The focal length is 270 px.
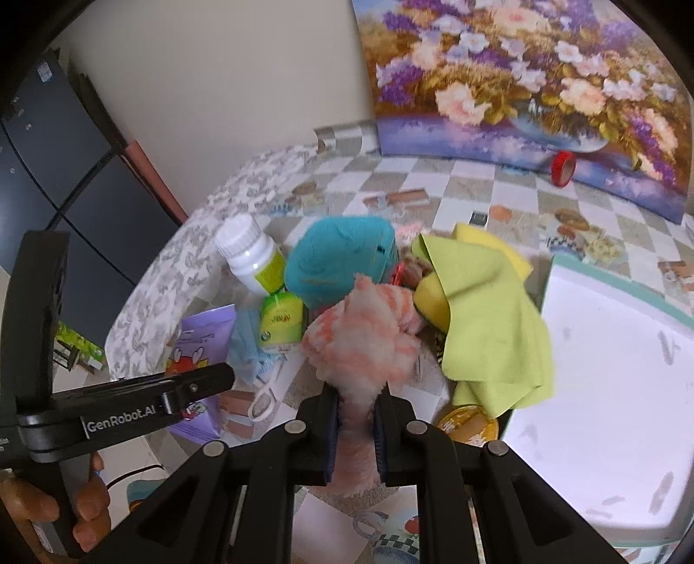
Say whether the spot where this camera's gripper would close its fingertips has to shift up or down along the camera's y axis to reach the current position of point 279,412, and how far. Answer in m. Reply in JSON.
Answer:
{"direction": "down", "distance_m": 0.066}

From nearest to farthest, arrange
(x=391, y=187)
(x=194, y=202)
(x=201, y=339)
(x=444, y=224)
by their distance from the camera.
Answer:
(x=201, y=339)
(x=444, y=224)
(x=391, y=187)
(x=194, y=202)

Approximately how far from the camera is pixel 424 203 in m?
0.329

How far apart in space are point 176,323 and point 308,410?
0.385 metres

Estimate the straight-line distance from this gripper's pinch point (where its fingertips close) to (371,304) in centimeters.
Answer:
3.8

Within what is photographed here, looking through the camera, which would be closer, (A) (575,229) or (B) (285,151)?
(A) (575,229)

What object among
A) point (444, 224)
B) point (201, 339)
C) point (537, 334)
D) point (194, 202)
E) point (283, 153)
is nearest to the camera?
point (537, 334)

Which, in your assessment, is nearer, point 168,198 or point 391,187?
point 391,187

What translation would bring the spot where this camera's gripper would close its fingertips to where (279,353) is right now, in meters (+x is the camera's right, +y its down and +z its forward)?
(-0.076, 0.014, 0.139)

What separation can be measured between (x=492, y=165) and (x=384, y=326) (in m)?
0.376

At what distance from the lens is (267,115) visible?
564 mm

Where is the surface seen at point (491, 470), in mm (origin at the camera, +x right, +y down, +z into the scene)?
(38, 44, 54)

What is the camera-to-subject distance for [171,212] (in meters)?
1.252

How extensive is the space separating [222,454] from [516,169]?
0.466 m

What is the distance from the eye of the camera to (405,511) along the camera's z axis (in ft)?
0.517

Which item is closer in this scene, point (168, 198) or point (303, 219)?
point (303, 219)

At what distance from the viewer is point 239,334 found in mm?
278

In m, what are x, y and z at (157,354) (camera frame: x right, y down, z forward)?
(-0.315, 0.079, 0.344)

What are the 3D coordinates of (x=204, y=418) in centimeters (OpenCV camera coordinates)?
(-9.3, 7.1, 14.0)

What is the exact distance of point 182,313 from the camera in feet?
1.219

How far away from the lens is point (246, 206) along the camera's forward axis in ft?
1.620

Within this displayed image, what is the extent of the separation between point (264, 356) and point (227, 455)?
0.680 feet

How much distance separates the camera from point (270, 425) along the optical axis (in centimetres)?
23.0

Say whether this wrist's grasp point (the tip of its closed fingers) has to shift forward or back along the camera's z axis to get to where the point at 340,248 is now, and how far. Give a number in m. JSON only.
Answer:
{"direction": "forward", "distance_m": 0.070}

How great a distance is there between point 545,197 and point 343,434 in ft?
1.240

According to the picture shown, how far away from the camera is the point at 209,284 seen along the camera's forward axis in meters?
0.385

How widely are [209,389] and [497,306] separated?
0.609ft
